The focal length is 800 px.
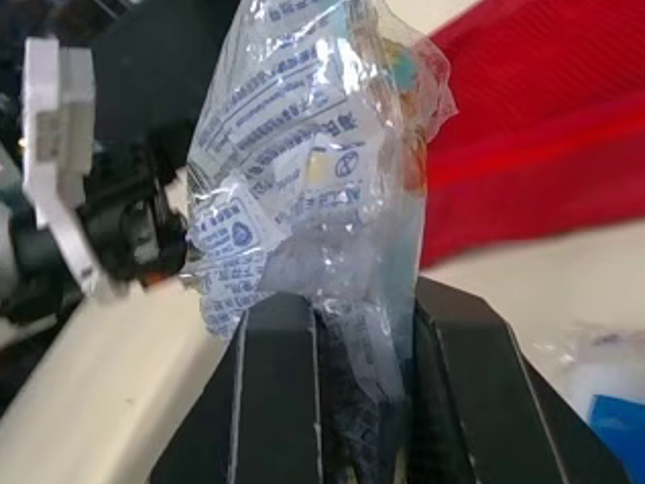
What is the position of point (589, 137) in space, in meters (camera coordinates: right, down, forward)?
(0.103, -0.041, 0.320)

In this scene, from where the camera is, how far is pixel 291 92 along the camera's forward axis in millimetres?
105

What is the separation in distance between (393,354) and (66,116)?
0.236m

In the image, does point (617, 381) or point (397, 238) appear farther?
point (617, 381)

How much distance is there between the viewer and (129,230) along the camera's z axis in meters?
0.324

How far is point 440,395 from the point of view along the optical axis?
0.070 meters

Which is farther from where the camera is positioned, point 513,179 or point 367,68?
point 513,179

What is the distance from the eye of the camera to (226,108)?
116mm

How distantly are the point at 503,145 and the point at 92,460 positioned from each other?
0.310 meters

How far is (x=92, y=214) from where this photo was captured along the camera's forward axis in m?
0.319

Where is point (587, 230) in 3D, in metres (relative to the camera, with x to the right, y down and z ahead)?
(0.099, -0.004, 0.307)

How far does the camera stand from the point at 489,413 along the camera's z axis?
0.067 metres

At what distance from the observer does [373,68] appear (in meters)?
0.096

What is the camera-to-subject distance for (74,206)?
12.35 inches

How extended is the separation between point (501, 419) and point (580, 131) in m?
0.279

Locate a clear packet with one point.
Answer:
(318, 182)

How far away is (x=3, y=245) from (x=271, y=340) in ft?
0.936

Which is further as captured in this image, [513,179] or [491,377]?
[513,179]
